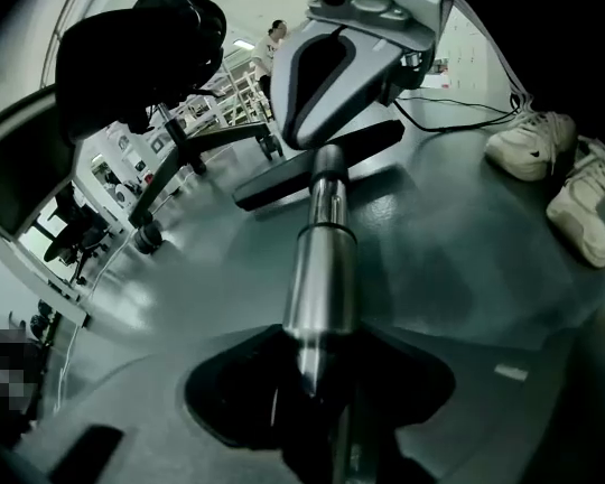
- Distance of the spot at pixel (186, 319) from the lens? Answer in a sentence.
- From the lens, the spot at pixel (186, 319) is about 175 mm away.
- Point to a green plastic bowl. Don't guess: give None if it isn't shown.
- None
- I want to know how far the spot at pixel (440, 253) is from the camera. Answer in a sentence.
- The scene depth at the spot at pixel (440, 253) is 122 mm.
- Give a pixel on the glossy floor, and its distance along the optical axis in mm. Don't guess: give None if it isn't shown.
- (454, 262), 112 mm
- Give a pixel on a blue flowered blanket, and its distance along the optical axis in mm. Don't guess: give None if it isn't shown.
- None
